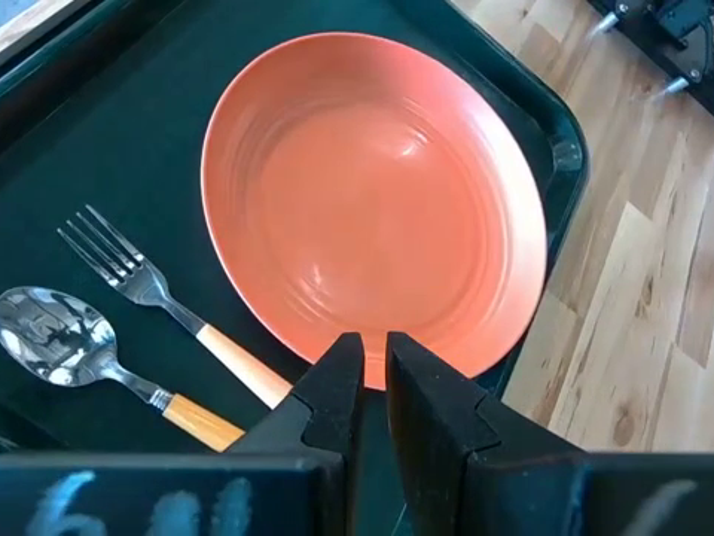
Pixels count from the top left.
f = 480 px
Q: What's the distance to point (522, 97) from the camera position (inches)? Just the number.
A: 17.2
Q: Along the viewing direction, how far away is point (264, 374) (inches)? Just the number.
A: 10.8
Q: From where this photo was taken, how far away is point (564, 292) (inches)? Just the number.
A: 15.9
